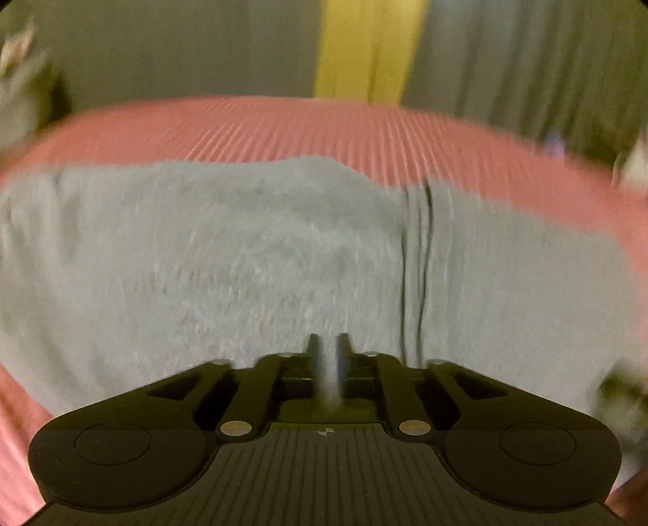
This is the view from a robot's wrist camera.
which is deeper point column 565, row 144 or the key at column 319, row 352 There isn't a key in this view.
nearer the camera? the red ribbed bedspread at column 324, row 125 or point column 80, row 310 Point column 80, row 310
